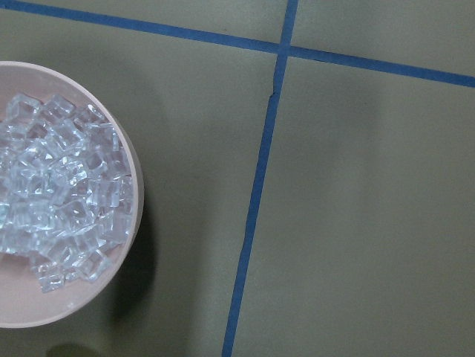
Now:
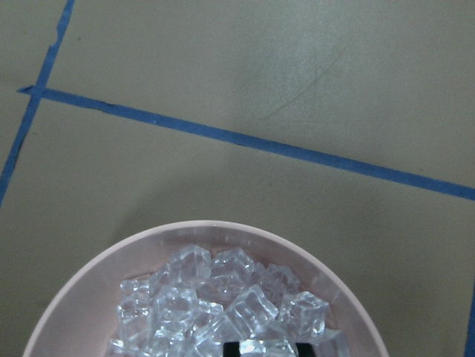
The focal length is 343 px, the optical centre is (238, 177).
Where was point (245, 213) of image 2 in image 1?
[83, 76]
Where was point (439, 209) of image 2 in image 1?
[239, 61]
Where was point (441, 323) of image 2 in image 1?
[239, 151]
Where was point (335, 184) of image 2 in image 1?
[155, 46]
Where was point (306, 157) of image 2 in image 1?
[130, 25]
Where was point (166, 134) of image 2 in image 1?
[12, 14]
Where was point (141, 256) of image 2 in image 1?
out of view
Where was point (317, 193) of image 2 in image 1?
[140, 55]
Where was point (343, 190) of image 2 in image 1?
[161, 51]
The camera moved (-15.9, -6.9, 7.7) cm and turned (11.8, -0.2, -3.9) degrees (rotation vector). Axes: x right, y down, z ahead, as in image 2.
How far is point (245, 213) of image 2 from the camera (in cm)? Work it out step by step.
Same point in image 1: (83, 76)
Lens distortion: small
Without the rotation = (83, 76) rotated by (-11.8, 0.2, 3.9) degrees = (95, 140)
Parallax in x = 95 − 245 = -150 px
Pixels from centre = 95 − 238 = -143 px
Depth = (focal length × move right − pixels from centre × move ahead) ÷ parallax = (343 × (-15.9) − (-143) × 7.7) ÷ (-150) = (-5453.7 − (-1101.1)) ÷ (-150) = -4352.6 ÷ (-150) = 29.0 cm
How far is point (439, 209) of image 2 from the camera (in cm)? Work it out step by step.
Same point in image 1: (239, 61)
Lens distortion: small
Without the rotation = (239, 61) rotated by (-11.8, 0.2, 3.9) degrees = (245, 136)
Parallax in x = 245 − 439 = -194 px
Pixels from centre = 245 − 238 = 7 px
Depth = (focal length × move right − pixels from centre × move ahead) ÷ parallax = (343 × (-15.9) − 7 × 7.7) ÷ (-194) = (-5453.7 − 53.9) ÷ (-194) = -5507.6 ÷ (-194) = 28.4 cm
